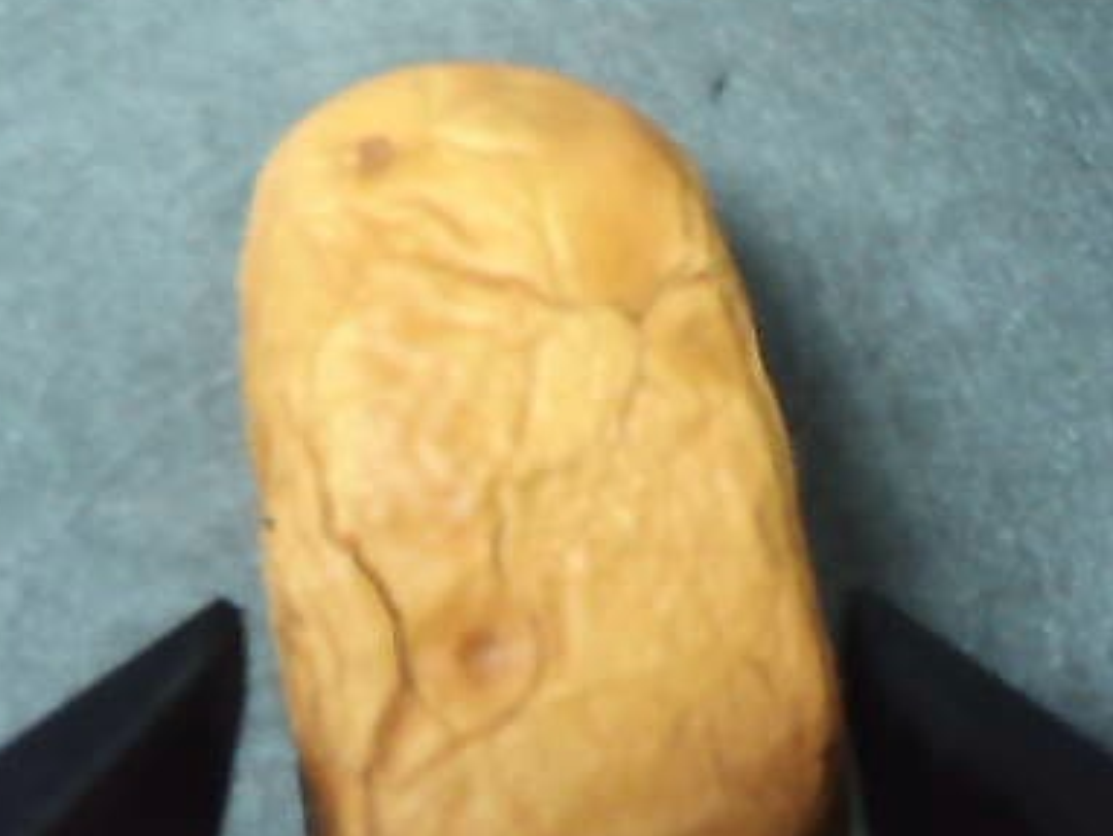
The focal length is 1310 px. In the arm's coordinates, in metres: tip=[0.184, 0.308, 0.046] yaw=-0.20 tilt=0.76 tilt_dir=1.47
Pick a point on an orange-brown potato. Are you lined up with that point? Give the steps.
Orange-brown potato: pixel (531, 505)
Where the gripper would land, going straight down: (546, 639)
Error right in the image ≈ 0.001 m
Error up in the image ≈ 0.006 m
Image right, in the arm's axes = (cos(yaw), sin(yaw)) = (cos(-0.20), sin(-0.20)) = (0.980, -0.199)
Image up, in the arm's axes = (-sin(yaw), cos(yaw)) = (0.199, 0.980)
Move = error right × image right + error up × image up = 0.001 × (0.980, -0.199) + 0.006 × (0.199, 0.980) = (0.002, 0.006) m
Goal = tip + move = (0.184, 0.308) + (0.002, 0.006) = (0.186, 0.314) m
Length of the move = √(0.002² + 0.006²) = 0.006 m
Lined up (within 0.02 m)? 0.006 < 0.02, so yes
